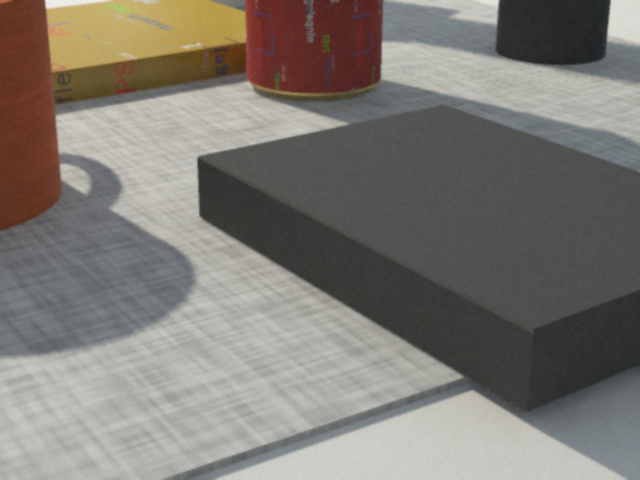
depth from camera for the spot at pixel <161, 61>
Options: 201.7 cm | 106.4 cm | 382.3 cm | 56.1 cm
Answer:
56.1 cm
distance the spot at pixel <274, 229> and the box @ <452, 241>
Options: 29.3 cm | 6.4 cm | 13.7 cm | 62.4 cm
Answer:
6.4 cm
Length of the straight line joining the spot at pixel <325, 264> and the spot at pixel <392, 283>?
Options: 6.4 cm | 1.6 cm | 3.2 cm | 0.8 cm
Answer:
3.2 cm
